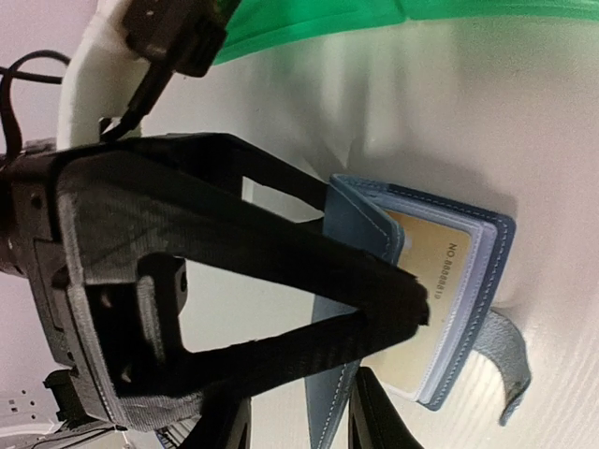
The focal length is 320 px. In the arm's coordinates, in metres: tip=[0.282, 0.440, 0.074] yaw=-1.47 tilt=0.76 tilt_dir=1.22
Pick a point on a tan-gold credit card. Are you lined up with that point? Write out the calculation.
Tan-gold credit card: pixel (440, 281)
Where the gripper would land if lowered vertically: (391, 310)
Offset right in the picture ≈ 0.025 m
Offset up in the picture ≈ 0.023 m
Picture right, in the arm's axes = (cos(yaw), sin(yaw)) = (cos(-1.47), sin(-1.47)) = (0.101, -0.995)
Picture up, in the arm's axes = (-sin(yaw), cos(yaw)) = (0.995, 0.101)
Move = offset right · picture right + offset up · picture up = 0.025 · (0.101, -0.995) + 0.023 · (0.995, 0.101) = (0.025, -0.023) m
New position = tip + move = (0.282, 0.440) + (0.025, -0.023) = (0.307, 0.417) m
Length of the move = √(0.025² + (-0.023)²) = 0.034 m
Lined up (within 0.02 m)? 0.034 ≥ 0.02, so no
